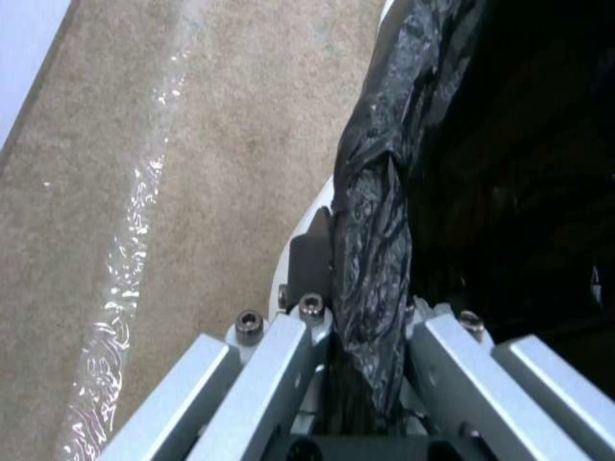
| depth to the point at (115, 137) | 431 millimetres. |
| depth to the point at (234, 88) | 502 millimetres. |
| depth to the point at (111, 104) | 445 millimetres. |
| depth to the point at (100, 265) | 373 millimetres. |
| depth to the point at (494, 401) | 64 millimetres. |
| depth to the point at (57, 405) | 321 millimetres. |
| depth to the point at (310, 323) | 94 millimetres. |
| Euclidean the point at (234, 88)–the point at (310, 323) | 465 millimetres. |
